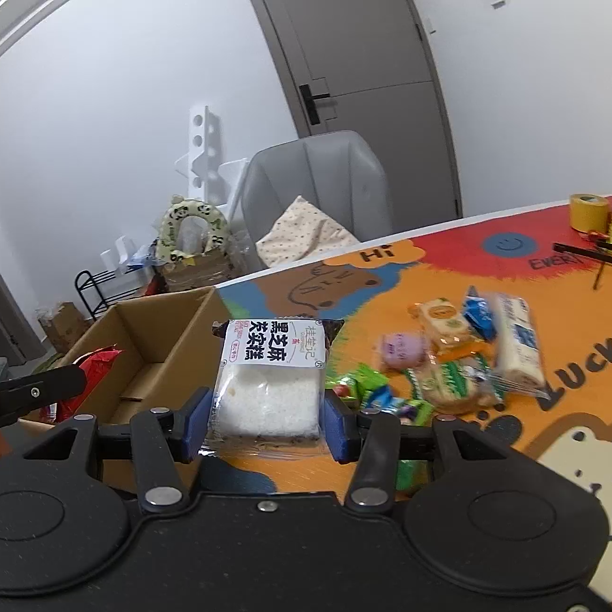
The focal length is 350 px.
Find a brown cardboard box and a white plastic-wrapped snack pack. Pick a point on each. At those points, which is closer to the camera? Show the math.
Brown cardboard box: at (65, 326), depth ≈ 229.7 cm
White plastic-wrapped snack pack: at (271, 373), depth ≈ 14.3 cm
Compare the depths: 14.3 < 229.7
Answer: white plastic-wrapped snack pack
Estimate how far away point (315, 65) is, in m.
1.551
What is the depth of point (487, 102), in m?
1.116
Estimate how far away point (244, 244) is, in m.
1.897
